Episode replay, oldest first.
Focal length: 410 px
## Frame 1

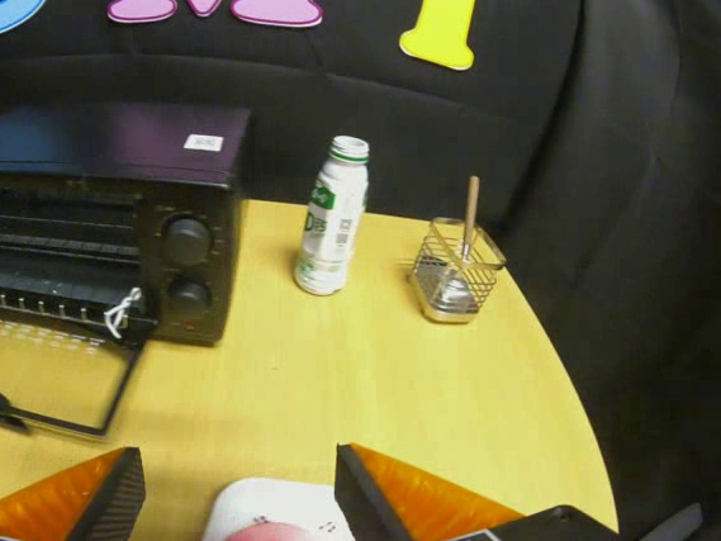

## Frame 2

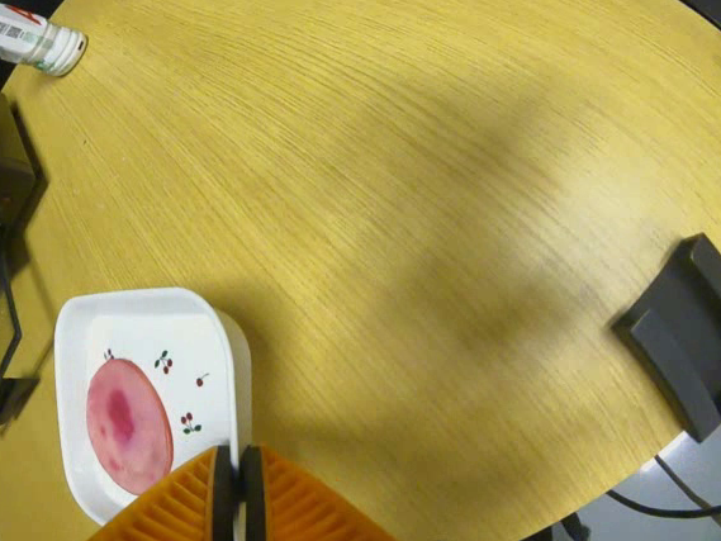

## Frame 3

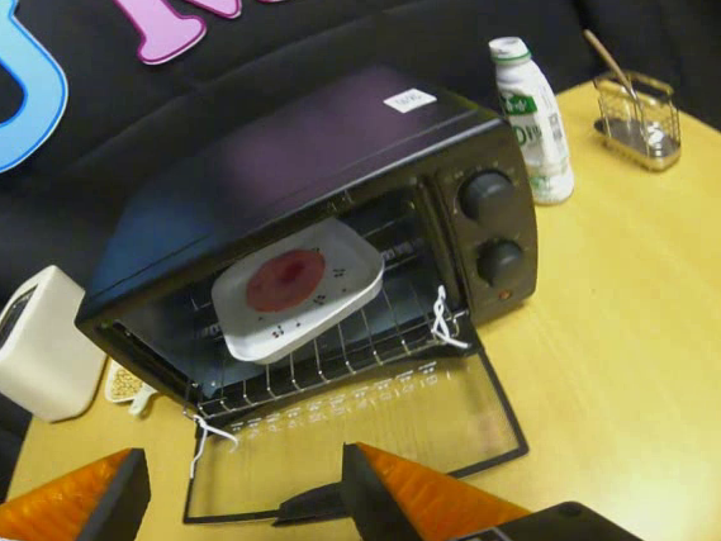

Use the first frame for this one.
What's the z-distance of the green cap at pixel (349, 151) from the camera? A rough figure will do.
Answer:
41 cm
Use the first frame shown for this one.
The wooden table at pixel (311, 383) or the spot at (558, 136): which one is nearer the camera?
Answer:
the wooden table at pixel (311, 383)
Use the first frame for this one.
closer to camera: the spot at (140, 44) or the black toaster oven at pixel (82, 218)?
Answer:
the black toaster oven at pixel (82, 218)
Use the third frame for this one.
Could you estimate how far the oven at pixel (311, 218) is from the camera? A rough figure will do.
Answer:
24 cm
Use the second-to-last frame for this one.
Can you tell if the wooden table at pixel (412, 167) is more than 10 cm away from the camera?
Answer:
yes
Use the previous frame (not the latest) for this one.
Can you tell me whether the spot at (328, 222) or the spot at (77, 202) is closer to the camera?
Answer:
the spot at (328, 222)
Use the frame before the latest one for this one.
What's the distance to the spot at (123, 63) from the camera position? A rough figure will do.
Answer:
28 cm
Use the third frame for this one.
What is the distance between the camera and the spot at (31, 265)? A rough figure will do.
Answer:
61 cm
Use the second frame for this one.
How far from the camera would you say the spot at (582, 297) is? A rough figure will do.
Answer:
18 cm
